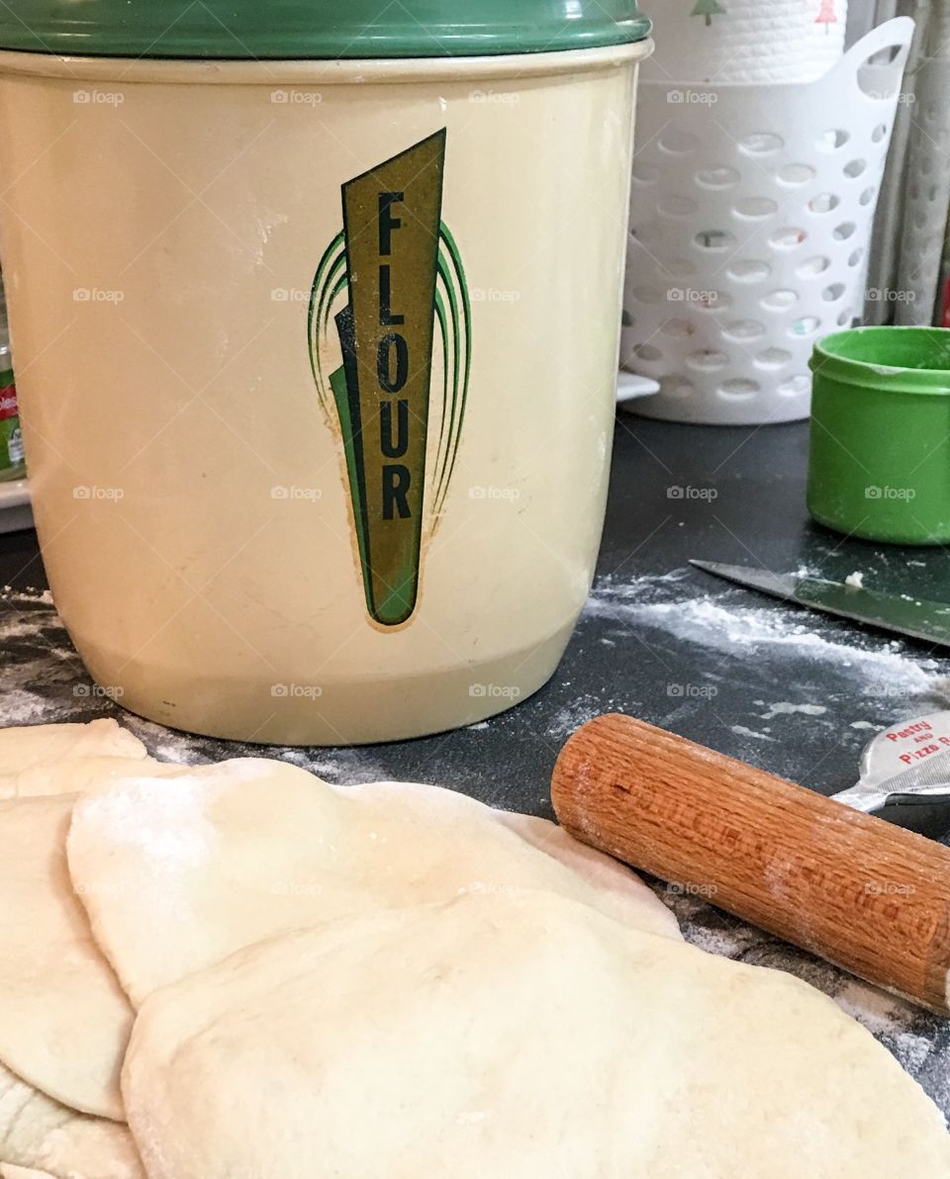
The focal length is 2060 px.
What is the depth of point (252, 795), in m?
0.819
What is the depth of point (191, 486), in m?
0.871
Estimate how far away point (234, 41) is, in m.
0.805
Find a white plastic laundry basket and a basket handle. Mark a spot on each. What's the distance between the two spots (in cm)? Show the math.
White plastic laundry basket: at (755, 230), depth ≈ 123.2 cm
Basket handle: at (877, 45), depth ≈ 119.8 cm
Difference across the image ≈ 12.1 cm
Depth difference = 123.2 - 119.8 = 3.4 cm
Total distance = sqrt(difference across the image^2 + depth difference^2) = sqrt(12.1^2 + 3.4^2) = 12.6 cm
